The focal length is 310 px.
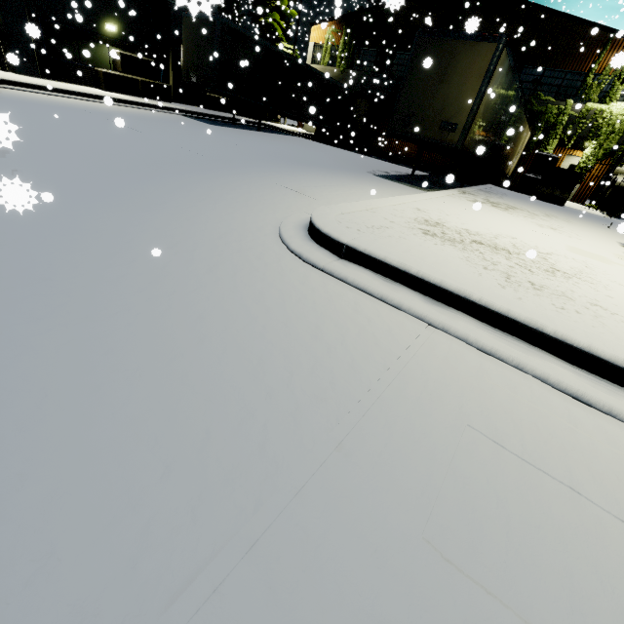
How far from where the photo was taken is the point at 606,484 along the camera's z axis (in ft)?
5.87

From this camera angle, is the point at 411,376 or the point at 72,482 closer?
the point at 72,482

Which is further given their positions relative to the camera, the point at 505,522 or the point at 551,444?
the point at 551,444

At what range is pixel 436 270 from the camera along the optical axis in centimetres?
332

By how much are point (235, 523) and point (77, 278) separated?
7.36 feet

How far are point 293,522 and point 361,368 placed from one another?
1112 mm

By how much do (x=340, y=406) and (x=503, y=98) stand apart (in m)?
13.8

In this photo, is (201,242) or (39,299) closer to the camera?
(39,299)

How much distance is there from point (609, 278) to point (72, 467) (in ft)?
21.5

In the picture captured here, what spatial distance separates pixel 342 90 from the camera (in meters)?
22.0

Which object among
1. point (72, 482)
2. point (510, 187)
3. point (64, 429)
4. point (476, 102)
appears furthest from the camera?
point (510, 187)

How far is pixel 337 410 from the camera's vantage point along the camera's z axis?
1.85 metres

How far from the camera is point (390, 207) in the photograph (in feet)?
19.2

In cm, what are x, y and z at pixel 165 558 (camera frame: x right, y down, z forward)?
(-53, 89, 113)

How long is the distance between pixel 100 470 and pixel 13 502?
0.28m

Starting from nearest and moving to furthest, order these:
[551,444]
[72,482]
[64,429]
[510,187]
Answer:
[72,482] < [64,429] < [551,444] < [510,187]

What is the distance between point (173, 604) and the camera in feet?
3.35

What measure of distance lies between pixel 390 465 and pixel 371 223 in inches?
143

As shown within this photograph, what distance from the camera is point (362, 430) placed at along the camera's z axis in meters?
1.79

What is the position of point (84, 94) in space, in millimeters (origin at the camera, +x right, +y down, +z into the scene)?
(-9976, -9549, 13672)

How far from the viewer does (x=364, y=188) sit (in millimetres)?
8719

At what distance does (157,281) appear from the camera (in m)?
2.65

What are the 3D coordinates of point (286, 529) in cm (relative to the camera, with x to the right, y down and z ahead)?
(-11, 89, 128)
